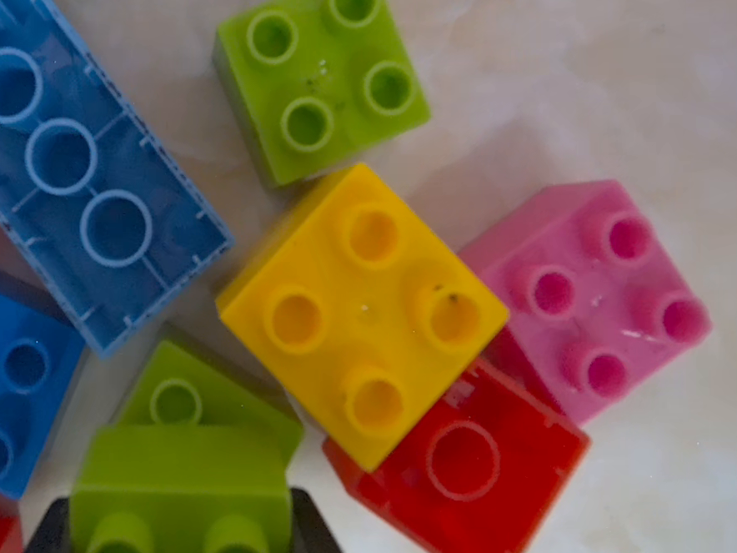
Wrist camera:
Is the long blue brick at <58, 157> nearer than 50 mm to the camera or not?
No.
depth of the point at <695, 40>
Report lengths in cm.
14.9 cm.
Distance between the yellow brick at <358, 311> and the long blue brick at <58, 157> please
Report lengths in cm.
6.0 cm.
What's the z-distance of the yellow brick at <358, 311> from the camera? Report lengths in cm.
9.0 cm.
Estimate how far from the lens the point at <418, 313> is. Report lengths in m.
0.091 m.
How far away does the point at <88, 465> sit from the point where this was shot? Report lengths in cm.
8.3 cm.
